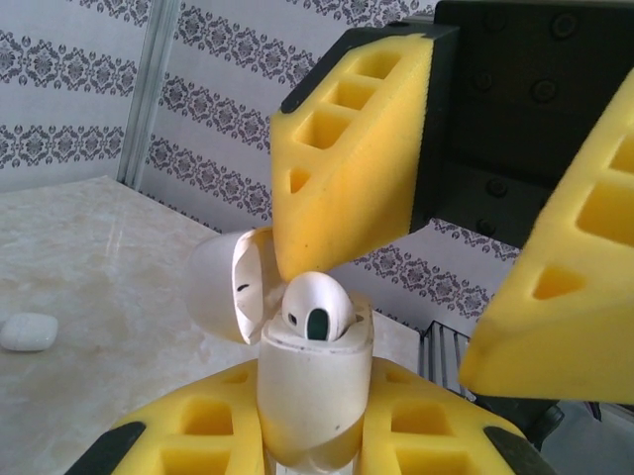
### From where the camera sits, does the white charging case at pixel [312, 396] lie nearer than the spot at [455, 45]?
yes

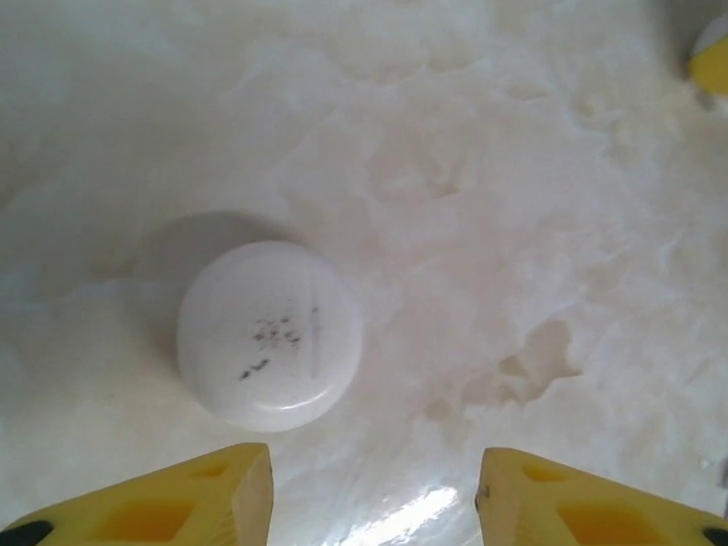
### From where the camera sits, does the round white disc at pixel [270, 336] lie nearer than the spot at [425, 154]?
yes

